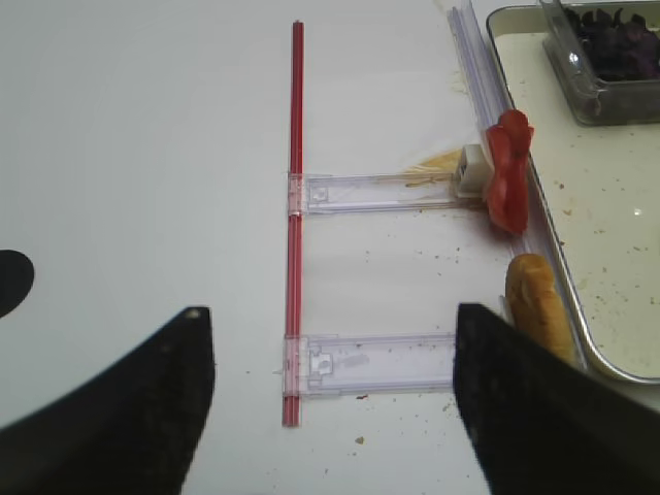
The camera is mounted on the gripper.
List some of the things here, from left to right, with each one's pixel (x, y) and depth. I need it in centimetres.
- black round object: [17, 270], 38.0 cm
- red rod: [291, 413], 31.7 cm
- clear plastic holder: [307, 194], 41.1 cm
- clear plastic holder: [327, 365], 33.3 cm
- clear plastic strip: [488, 96], 46.3 cm
- brown bread roll: [537, 310], 26.1 cm
- metal tray: [579, 171], 41.0 cm
- clear plastic container: [593, 100], 42.2 cm
- purple grape bunch: [617, 50], 43.4 cm

